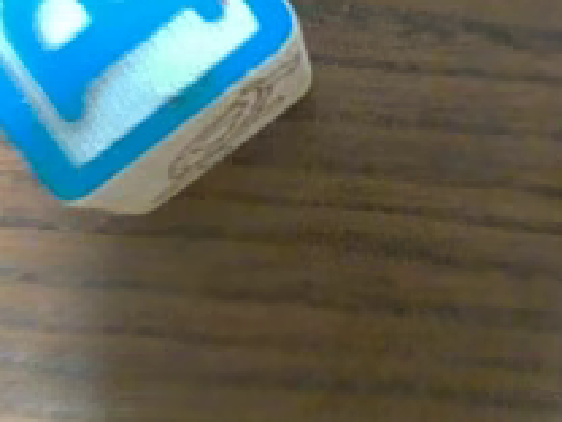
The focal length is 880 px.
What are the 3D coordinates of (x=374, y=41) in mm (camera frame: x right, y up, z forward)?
(12, 21, 116)

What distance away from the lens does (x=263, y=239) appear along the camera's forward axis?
117mm

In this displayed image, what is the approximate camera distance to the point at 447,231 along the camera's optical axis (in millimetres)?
115

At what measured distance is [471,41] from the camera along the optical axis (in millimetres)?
116

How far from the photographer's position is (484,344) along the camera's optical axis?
11.4 centimetres

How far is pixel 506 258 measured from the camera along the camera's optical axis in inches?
4.49

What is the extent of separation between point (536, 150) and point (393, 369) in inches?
1.34

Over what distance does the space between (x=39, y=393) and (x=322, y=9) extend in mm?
63

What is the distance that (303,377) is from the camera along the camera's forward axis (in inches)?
4.55

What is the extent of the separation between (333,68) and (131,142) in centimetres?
3.8

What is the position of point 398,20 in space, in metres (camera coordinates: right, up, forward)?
(0.015, 0.024, 0.116)

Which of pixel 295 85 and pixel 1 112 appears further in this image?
pixel 295 85

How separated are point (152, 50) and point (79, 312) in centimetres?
4.5

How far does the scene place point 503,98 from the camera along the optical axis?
4.53 inches

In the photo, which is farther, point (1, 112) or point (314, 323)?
point (314, 323)

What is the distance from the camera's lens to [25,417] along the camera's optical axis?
0.118 meters

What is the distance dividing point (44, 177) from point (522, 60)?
0.206ft

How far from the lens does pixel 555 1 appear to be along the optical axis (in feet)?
0.377

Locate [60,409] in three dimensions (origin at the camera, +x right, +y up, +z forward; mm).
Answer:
(-30, -27, 118)

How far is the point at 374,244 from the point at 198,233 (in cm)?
2.3
